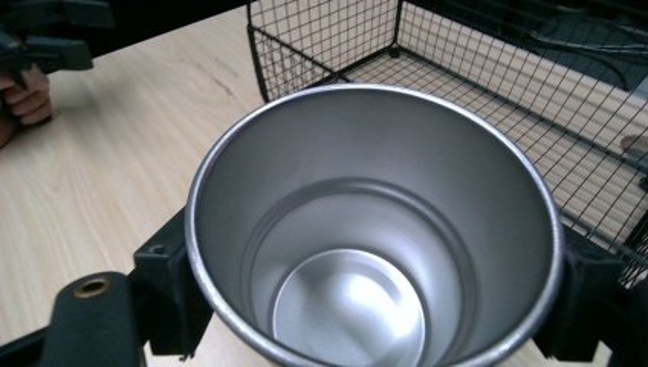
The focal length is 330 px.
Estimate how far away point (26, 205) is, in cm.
29.5
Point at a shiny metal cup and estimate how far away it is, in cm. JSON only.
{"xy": [375, 234], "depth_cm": 11.0}
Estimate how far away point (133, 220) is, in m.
0.283
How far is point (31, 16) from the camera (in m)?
0.316
